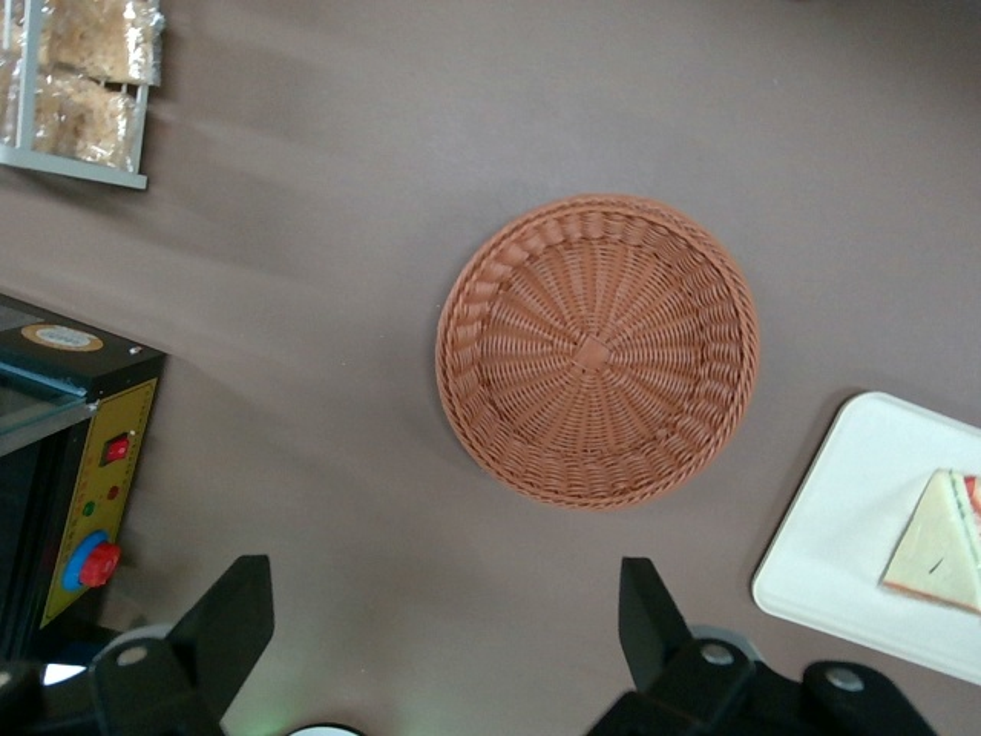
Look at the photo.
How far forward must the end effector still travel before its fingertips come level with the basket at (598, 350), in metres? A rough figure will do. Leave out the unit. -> 0.42
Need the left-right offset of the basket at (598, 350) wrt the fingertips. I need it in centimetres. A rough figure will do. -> right 12
